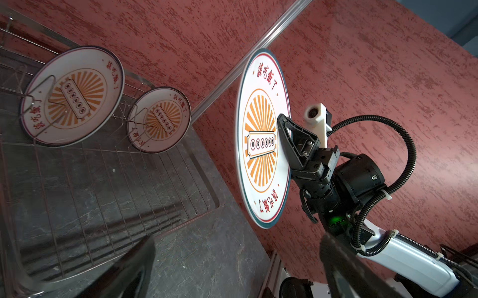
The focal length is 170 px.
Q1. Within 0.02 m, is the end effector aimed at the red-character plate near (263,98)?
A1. no

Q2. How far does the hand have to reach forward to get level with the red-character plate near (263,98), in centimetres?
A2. 13.5

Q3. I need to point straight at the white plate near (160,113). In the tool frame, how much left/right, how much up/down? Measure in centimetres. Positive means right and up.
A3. (-20.7, -3.9)

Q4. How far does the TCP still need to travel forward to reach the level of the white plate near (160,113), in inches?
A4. 15.1

